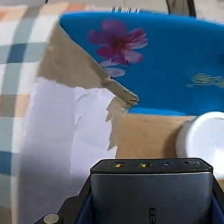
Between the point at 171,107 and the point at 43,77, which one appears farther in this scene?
the point at 171,107

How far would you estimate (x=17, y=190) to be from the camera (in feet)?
0.390

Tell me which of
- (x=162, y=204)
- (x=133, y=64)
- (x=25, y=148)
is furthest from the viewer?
(x=133, y=64)

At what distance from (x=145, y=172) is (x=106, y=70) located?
0.382ft

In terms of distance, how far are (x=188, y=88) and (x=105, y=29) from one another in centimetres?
9.6

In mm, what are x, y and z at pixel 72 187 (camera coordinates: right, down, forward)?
(-39, 69, 187)

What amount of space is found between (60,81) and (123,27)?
61 mm

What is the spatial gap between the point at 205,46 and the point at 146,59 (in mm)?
48

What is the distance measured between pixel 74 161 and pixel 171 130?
10.8cm

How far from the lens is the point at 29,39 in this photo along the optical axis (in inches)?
10.46

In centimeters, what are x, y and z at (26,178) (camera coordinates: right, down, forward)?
(-5.8, 4.2, 12.7)

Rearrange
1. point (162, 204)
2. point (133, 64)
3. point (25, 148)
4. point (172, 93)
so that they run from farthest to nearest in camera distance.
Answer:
point (172, 93) → point (133, 64) → point (25, 148) → point (162, 204)

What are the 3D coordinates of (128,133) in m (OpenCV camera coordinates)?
(0.017, 0.023, 0.223)

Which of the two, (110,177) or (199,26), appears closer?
(110,177)

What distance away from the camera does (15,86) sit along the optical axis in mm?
255

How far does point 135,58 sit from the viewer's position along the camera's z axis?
0.551 feet

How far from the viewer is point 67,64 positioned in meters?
0.160

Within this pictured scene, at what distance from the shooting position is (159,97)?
0.682 ft

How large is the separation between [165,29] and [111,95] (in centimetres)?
9.0

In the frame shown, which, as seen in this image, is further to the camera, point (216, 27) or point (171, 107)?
point (171, 107)

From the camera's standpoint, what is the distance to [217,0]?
585 mm

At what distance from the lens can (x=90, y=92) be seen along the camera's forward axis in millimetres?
192

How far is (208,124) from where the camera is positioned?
0.181 m
